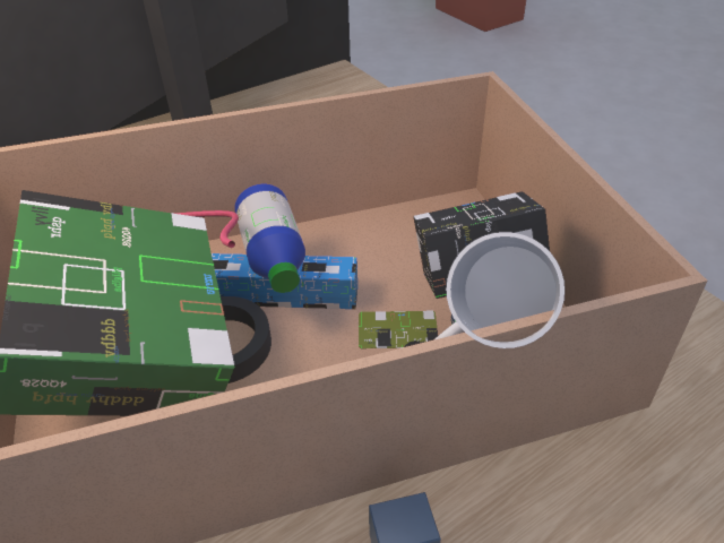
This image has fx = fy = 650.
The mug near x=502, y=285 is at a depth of 57 cm.
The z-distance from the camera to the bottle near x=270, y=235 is 67 cm.
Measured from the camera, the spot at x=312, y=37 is 116 cm away.
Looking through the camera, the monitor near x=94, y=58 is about 77 cm away.
